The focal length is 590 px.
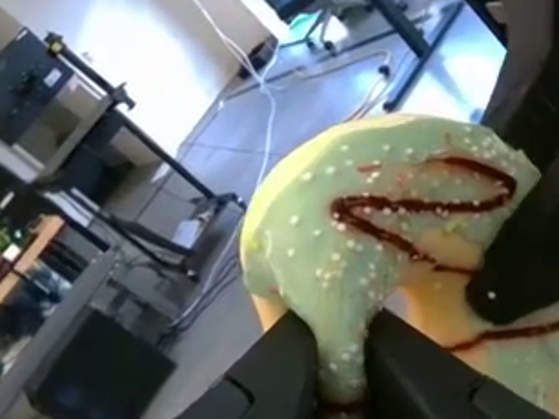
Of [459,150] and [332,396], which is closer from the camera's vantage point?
[332,396]

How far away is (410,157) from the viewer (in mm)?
106

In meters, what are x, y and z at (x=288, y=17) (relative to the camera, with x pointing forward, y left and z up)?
(5.557, -0.087, 1.795)

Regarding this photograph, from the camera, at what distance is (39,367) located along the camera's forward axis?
2.88m

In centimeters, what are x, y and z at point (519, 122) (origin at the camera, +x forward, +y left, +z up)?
(13.1, -5.4, 1.9)

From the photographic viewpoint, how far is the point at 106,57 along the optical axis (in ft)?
16.56

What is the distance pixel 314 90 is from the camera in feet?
14.68

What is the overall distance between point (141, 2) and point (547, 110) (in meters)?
5.50

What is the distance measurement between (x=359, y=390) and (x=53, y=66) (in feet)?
11.97

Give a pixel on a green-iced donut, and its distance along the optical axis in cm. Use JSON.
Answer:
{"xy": [399, 230], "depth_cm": 10.4}

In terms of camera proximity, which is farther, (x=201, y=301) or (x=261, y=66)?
(x=261, y=66)

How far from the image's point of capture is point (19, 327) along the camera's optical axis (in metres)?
3.32

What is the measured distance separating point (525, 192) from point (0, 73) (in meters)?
3.65

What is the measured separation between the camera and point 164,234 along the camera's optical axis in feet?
13.74

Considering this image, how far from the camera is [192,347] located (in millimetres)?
3191

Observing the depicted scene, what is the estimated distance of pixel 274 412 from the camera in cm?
6.4

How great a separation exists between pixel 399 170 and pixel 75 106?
3653 mm

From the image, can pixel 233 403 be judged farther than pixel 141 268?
No
